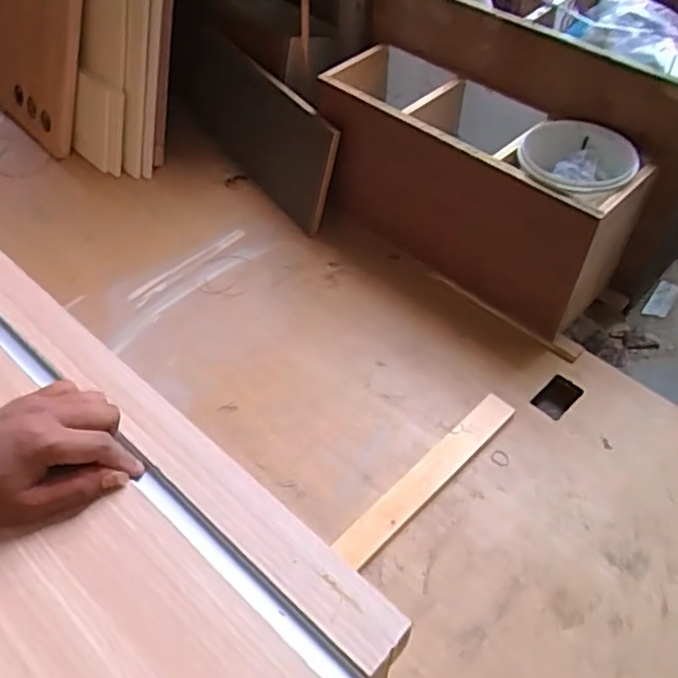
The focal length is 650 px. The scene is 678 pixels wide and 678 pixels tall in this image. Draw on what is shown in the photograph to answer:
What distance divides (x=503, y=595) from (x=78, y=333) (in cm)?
81.1

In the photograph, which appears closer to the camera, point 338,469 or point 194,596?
point 194,596

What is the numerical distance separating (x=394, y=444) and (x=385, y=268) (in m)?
0.439

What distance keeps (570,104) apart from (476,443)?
26.35 inches

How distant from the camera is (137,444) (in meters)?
0.471

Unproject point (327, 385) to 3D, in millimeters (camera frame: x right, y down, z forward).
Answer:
(-23, 92, 1295)

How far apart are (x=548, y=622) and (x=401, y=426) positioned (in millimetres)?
406

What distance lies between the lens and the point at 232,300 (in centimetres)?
144.6

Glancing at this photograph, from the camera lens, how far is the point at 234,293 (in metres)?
1.452

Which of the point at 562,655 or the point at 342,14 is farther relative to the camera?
the point at 342,14

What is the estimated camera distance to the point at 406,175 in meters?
1.360

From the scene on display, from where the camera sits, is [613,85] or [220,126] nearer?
[613,85]

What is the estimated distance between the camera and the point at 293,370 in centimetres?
131.6

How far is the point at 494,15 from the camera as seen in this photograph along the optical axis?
1181mm

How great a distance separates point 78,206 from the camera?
1625 mm

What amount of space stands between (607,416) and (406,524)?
1.423 feet

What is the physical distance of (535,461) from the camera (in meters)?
1.177

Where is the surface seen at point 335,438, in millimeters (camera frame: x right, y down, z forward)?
(-6, 189, 1230)

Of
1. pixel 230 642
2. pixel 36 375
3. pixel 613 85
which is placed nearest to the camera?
pixel 230 642

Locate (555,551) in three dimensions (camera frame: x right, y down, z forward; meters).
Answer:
(0.360, 0.354, 1.082)

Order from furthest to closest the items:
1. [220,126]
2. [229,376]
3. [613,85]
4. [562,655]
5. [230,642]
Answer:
[220,126], [229,376], [613,85], [562,655], [230,642]

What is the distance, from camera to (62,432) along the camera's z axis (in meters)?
0.427

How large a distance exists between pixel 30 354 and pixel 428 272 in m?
1.030
